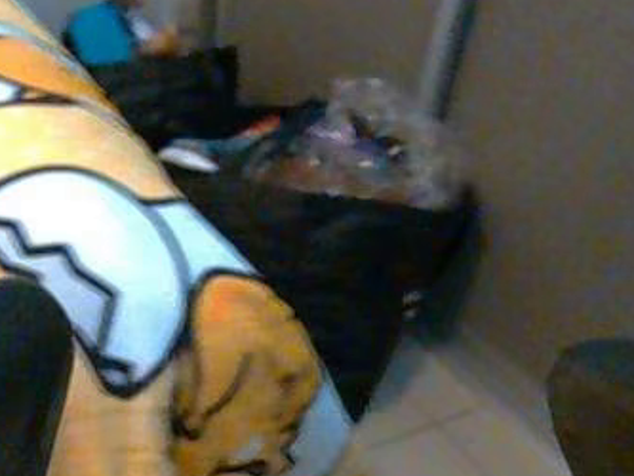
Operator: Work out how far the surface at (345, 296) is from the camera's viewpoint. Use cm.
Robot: 102.9 cm
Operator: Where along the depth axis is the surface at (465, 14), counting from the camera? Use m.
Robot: 1.120 m
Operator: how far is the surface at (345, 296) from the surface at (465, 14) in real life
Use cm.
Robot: 43.1 cm
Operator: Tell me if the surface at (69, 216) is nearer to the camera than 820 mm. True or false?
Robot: true
